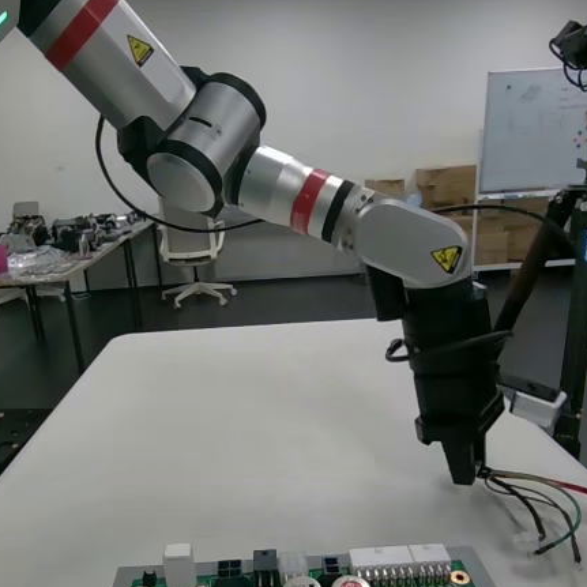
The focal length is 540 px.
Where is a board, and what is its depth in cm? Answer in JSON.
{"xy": [530, 130], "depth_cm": 410.1}
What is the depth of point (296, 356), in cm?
105.0
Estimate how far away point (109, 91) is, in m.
0.47
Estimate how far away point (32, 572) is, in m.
0.50
